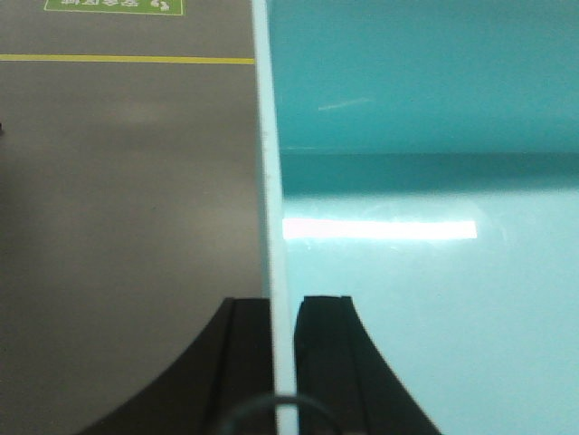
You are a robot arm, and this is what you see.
Operator: Find the distance between the bin at (425, 272) and the camera. Reply in plain English.
Robot: Along the camera's viewing axis, the bin at (425, 272) is 0.286 metres out.
Operator: Depth check: is point (526, 366) in front of point (493, 422) from the camera's point of view?
Robot: no
Operator: How much farther off is point (338, 91) than point (411, 53)? Reply in plain English.
Robot: Subtracting the depth of point (411, 53) from that of point (338, 91) gives 0.043 metres.
Operator: Which one is farther, camera-wise: point (469, 272) or point (459, 24)? Reply in plain English.
Robot: Checking point (469, 272) against point (459, 24), the farther from the camera turns out to be point (469, 272).
Operator: Range to point (533, 26)? Reply in plain English.
Robot: Point (533, 26) is at a depth of 0.198 metres.
Operator: Please estimate how far point (469, 272) lies from the bin at (425, 272). Reply in plain English.
Robot: The bin at (425, 272) lies at a distance from point (469, 272) of about 0.035 metres.
